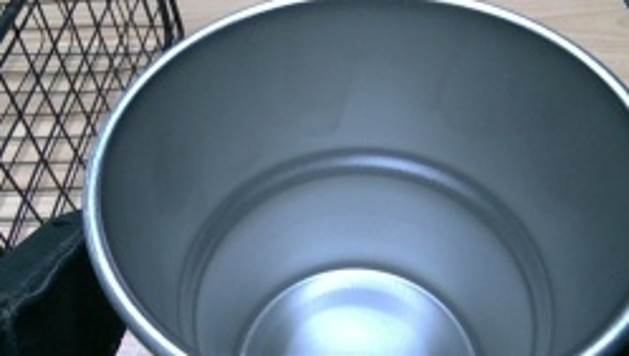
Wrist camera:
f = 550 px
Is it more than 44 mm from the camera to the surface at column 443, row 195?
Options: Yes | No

Yes

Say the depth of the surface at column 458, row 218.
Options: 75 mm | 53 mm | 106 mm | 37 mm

106 mm

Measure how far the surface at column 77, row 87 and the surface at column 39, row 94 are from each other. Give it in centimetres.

1.5 cm

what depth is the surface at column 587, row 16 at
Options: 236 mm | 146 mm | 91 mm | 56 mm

236 mm

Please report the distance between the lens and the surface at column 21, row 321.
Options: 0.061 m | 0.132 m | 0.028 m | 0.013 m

0.061 m

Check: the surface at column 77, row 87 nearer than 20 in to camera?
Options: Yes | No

Yes

